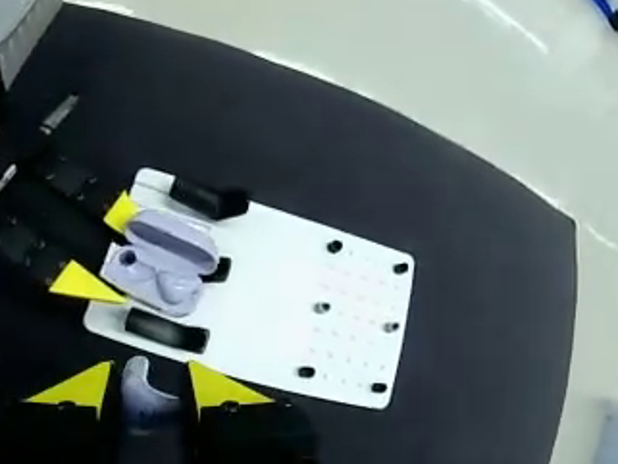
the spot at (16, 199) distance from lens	17.8 cm.
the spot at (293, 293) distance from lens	37.0 cm.
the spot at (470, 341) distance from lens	44.4 cm.
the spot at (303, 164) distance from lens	42.0 cm.
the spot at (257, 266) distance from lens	36.3 cm.
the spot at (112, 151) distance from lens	34.7 cm.
